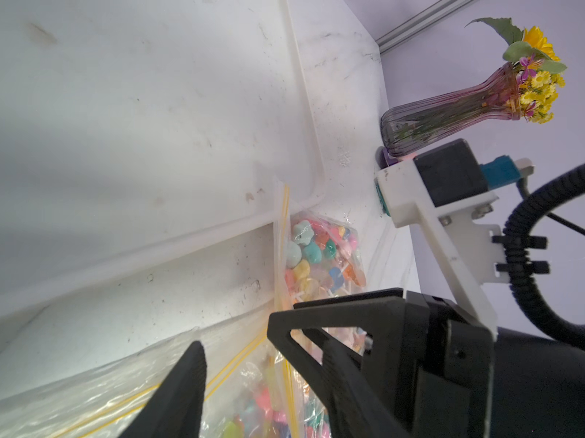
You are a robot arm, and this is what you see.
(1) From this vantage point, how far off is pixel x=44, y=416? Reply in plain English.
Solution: Roughly 10 centimeters.
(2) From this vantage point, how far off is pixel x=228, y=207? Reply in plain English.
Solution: Estimated at 19 centimeters.
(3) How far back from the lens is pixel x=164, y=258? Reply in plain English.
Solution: Its depth is about 15 centimeters.
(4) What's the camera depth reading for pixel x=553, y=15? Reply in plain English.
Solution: Maybe 53 centimeters.
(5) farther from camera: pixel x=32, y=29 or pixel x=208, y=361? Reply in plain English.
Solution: pixel x=208, y=361
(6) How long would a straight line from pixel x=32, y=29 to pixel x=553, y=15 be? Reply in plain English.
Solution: I'd say 81 centimeters.
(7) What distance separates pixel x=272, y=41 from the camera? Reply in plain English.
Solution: Approximately 27 centimeters.
